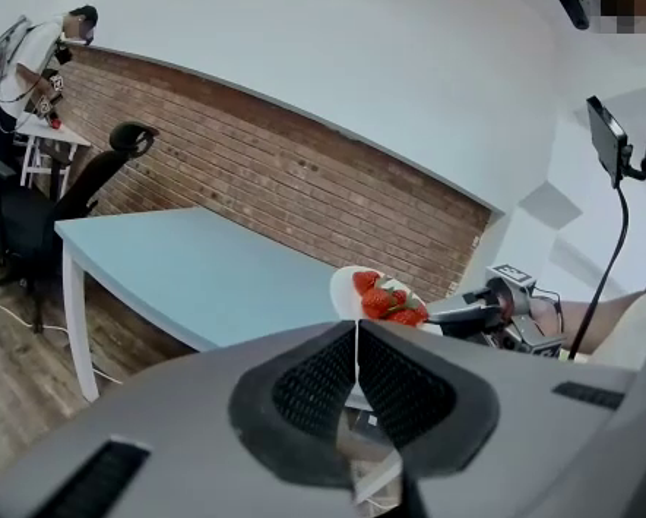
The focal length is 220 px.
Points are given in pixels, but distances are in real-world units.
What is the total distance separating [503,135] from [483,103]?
0.21 m

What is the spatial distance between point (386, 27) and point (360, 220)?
1.06m

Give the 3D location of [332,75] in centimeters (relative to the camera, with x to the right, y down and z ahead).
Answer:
(2.0, -86.4, 82.7)

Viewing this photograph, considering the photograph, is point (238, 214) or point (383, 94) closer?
point (383, 94)

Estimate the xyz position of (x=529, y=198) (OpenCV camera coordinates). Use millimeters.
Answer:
(1065, -272, 818)

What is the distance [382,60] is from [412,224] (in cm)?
88.4

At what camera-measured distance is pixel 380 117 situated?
0.87 meters

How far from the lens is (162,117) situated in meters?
1.05

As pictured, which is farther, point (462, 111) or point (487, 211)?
point (487, 211)

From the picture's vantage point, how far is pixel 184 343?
45.0 centimetres

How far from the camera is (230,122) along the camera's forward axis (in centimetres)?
104.1

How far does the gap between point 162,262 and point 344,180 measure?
87.1 cm

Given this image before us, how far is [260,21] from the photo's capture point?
2.478 feet

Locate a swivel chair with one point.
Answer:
(44,217)

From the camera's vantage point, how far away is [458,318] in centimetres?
24.6

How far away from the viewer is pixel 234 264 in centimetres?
77.2

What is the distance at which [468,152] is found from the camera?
2.880 feet

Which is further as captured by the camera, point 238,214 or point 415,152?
point 238,214
